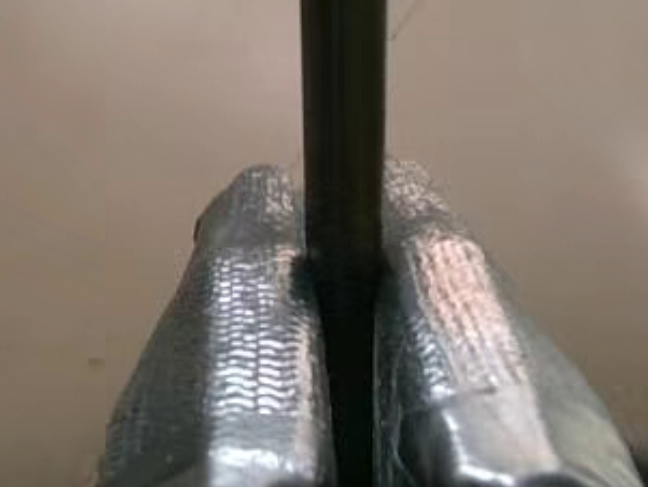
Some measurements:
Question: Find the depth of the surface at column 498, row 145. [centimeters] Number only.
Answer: 28.6

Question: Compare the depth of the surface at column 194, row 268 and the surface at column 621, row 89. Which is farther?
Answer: surface at column 621, row 89

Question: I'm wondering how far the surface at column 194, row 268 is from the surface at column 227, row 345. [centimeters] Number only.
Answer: 1.2

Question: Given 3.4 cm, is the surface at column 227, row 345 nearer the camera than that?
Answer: No

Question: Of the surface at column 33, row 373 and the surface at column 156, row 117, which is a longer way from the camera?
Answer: surface at column 33, row 373

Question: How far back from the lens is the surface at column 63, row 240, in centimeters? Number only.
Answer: 26.4

